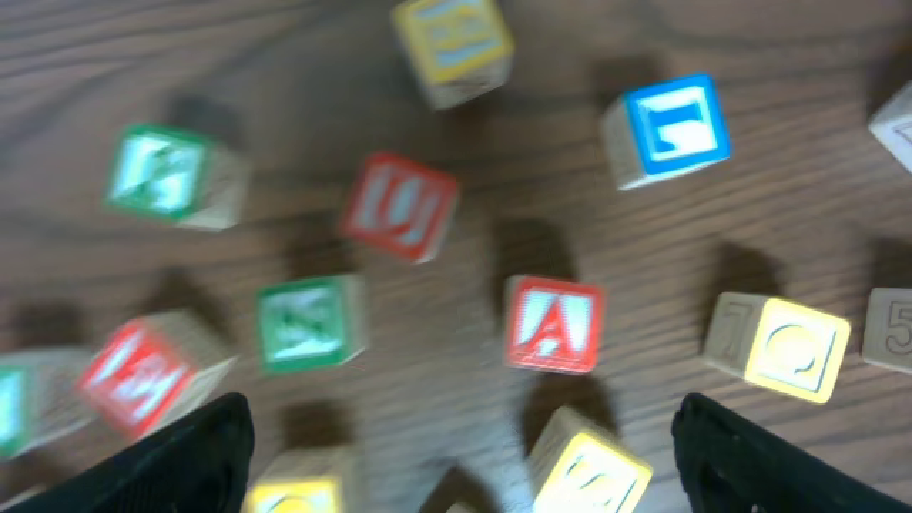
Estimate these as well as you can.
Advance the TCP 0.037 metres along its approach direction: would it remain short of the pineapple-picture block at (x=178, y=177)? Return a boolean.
True
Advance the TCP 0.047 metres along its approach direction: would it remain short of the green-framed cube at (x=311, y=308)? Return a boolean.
True
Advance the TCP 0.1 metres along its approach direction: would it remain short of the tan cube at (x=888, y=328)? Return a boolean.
False
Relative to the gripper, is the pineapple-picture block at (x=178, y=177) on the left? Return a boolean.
True
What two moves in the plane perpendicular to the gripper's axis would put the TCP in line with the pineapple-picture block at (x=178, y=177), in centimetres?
Left: 9.6 centimetres, up: 2.7 centimetres
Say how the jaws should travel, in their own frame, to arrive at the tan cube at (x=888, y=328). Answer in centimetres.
Right: 16.3 centimetres, down: 2.9 centimetres, forward: 7.4 centimetres
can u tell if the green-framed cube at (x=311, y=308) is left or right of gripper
Left
